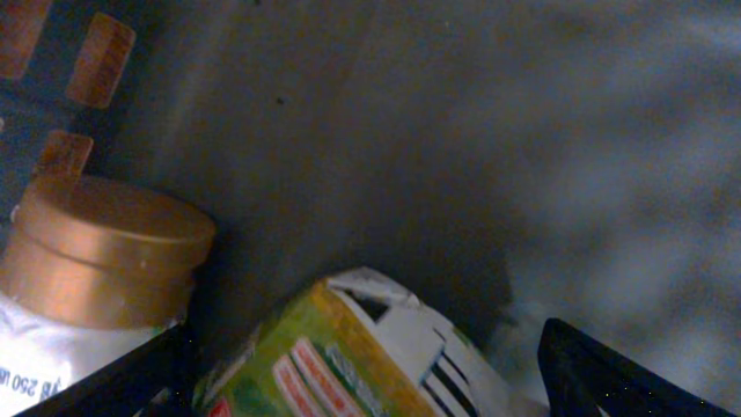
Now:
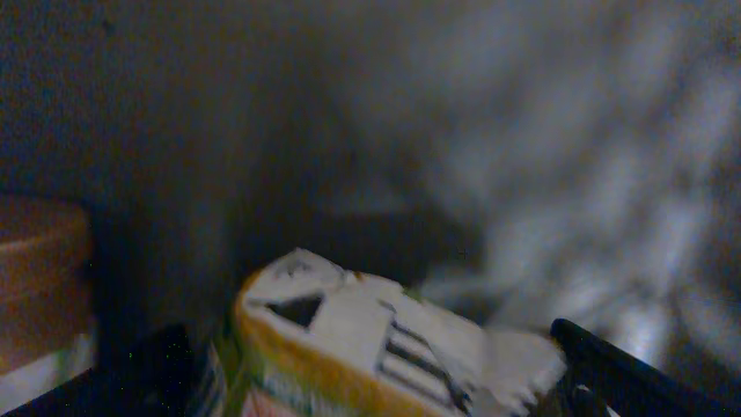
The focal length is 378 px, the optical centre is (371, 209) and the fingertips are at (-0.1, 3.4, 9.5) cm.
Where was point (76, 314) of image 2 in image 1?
[176, 302]
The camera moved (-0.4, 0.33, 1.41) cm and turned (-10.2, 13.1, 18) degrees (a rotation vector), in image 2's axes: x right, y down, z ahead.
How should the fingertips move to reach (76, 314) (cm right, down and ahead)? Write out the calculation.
In image 1: (176, 302)
Lens distortion: small, but the parallax is too slight for a reliable depth
Estimated depth: about 9.3 cm
Right of the camera = (x - centre x) * depth / focal length = (76 - 371) * 9.3 / 378 = -7.3 cm
Down from the camera = (y - centre y) * depth / focal length = (314 - 209) * 9.3 / 378 = 2.6 cm
From the fingertips = (right, down, depth) - fingertips = (-7.3, 2.6, 9.3) - (-0.1, 3.4, 9.5) = (-7.2, -0.8, -0.2) cm
If I closed now, would that point be between the fingertips? no
